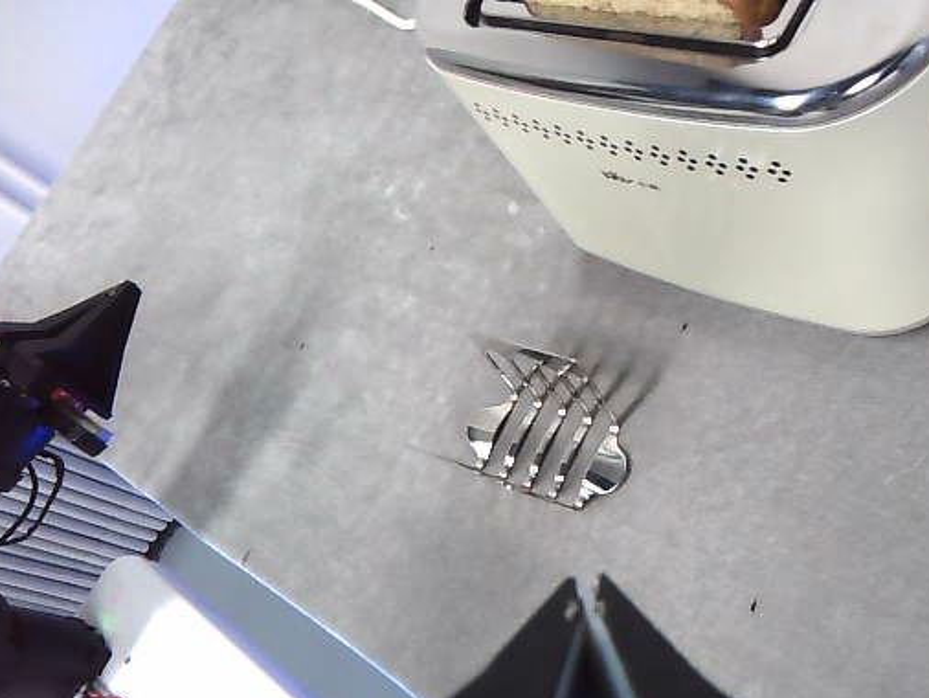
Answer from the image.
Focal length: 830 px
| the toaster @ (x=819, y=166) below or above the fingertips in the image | above |
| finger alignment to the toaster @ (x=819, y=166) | 8.2 cm to the right, 5.5 cm up |
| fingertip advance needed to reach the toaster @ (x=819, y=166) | 20.7 cm |
